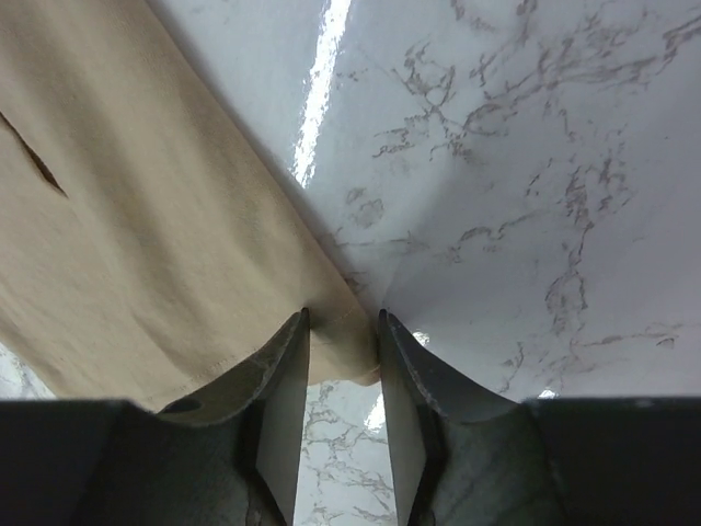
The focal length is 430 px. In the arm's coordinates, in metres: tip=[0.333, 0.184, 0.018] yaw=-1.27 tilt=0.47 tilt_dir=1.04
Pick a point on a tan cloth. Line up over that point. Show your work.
Tan cloth: at (147, 278)
Spot straight below the gripper: (343, 323)
Error right in the picture ≈ -0.080 m
Error up in the picture ≈ 0.005 m
Picture right, in the arm's axes = (cos(yaw), sin(yaw)) = (cos(-1.27), sin(-1.27)) = (0.296, -0.955)
Picture up, in the arm's axes = (-sin(yaw), cos(yaw)) = (0.955, 0.296)
Move = error right × picture right + error up × picture up = -0.080 × (0.296, -0.955) + 0.005 × (0.955, 0.296) = (-0.019, 0.078) m
Goal = tip + move = (0.333, 0.184) + (-0.019, 0.078) = (0.314, 0.262) m
Distance to move = √((-0.019)² + 0.078²) = 0.080 m
Lined up before the move (within 0.02 m)? 0.080 ≥ 0.02, so no
